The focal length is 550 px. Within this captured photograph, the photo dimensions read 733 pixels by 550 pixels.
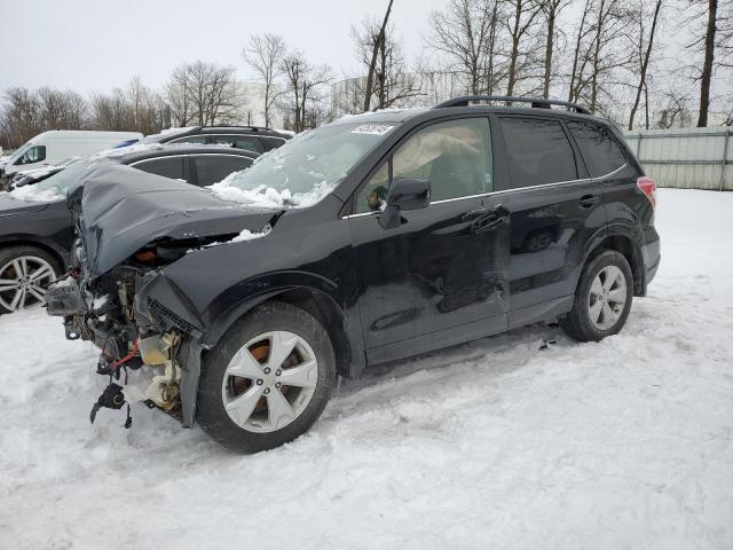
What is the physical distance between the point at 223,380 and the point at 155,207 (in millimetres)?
983

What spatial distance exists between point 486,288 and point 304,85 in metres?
43.5

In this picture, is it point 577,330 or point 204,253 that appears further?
point 577,330

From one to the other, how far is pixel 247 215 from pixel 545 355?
2.70 meters

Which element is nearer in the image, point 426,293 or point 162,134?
point 426,293

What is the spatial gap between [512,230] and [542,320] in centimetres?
83

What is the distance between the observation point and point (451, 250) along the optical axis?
350cm

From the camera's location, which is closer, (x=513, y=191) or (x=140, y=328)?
(x=140, y=328)

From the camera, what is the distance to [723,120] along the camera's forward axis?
1064 inches

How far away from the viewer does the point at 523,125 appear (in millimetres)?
4109

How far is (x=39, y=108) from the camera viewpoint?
72188 millimetres

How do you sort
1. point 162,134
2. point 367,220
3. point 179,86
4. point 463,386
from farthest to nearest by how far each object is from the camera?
point 179,86, point 162,134, point 463,386, point 367,220

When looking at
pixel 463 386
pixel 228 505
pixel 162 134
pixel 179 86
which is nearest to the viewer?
pixel 228 505

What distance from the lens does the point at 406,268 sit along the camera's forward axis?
3.31m

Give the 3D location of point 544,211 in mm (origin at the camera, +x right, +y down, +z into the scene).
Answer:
(1302, -465, 4008)

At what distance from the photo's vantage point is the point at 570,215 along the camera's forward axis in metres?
4.19

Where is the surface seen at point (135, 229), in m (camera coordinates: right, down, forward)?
(-1.15, -0.23, 2.74)

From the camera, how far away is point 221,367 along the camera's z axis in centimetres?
277

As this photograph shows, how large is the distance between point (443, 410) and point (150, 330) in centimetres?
181

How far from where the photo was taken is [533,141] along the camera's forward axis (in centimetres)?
414

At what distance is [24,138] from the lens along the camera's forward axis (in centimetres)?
6894

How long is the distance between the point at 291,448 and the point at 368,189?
1538mm

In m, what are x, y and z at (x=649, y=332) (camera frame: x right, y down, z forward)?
(2.49, 0.51, 4.81)
